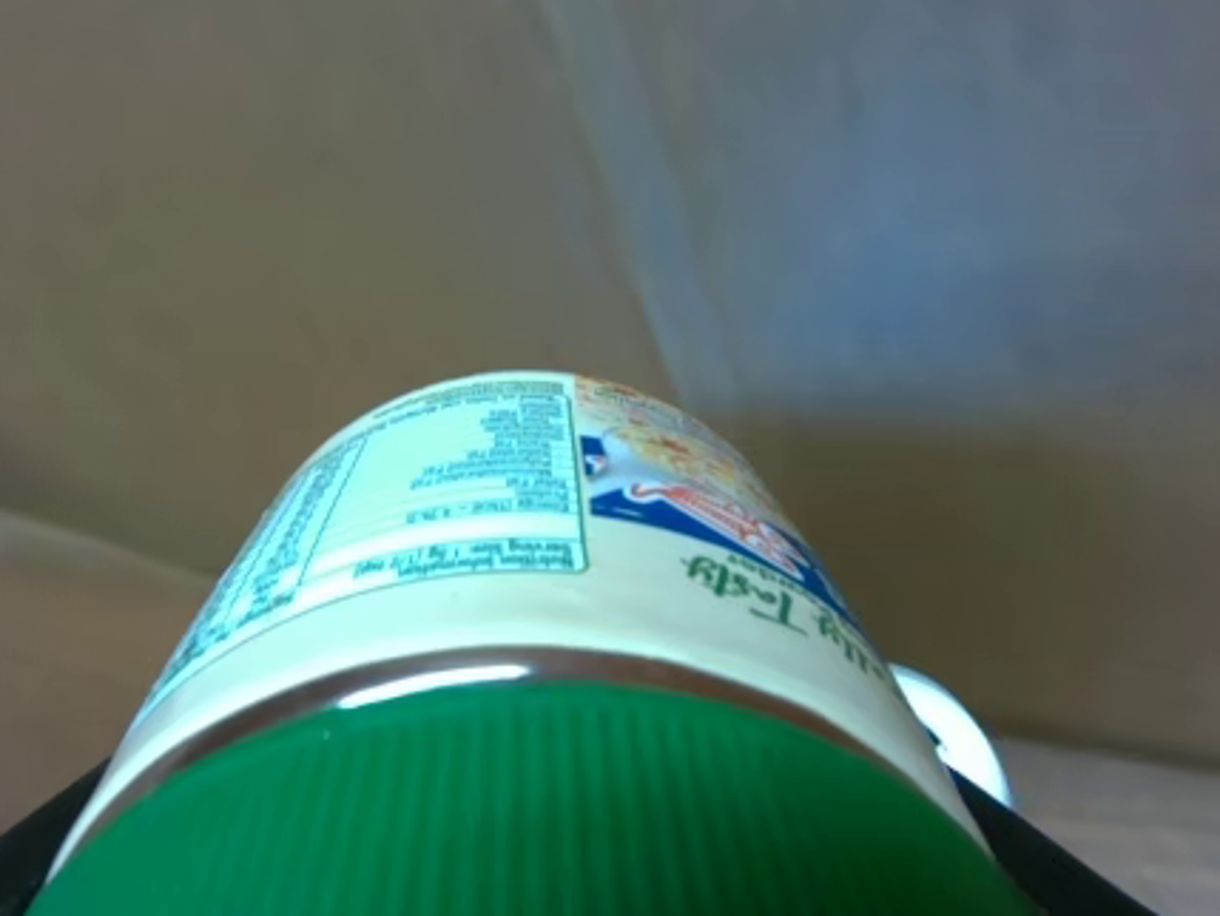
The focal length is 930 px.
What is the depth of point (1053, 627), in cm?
22.2
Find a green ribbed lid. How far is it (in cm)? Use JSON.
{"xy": [530, 815], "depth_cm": 4.9}
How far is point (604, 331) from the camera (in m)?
0.213
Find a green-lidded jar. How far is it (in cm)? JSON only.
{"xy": [524, 726], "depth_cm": 5.3}
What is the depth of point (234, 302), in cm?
26.9
